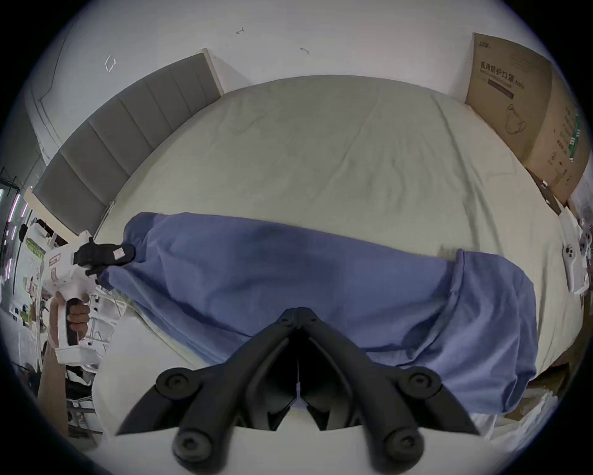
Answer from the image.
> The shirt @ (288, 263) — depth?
0.183 metres.
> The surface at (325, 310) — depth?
0.152 metres.
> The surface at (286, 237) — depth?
0.195 metres.
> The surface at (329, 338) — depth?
0.072 metres.
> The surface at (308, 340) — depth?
0.075 metres.
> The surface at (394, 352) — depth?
0.123 metres.
